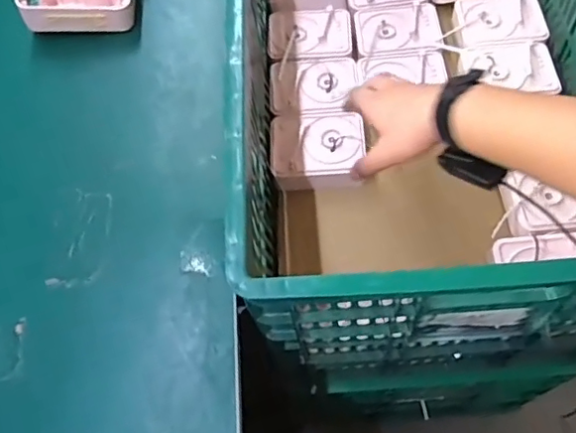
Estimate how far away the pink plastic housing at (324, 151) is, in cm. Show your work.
Edges: (270, 151), (365, 151)
True span ~ 12.7 cm
Apparent span = 365 - 270 = 95 px
Focal length ~ 560 px
Distance = focal length * true span / apparent span = 560 * 12.7 / 95 = 74.9 cm
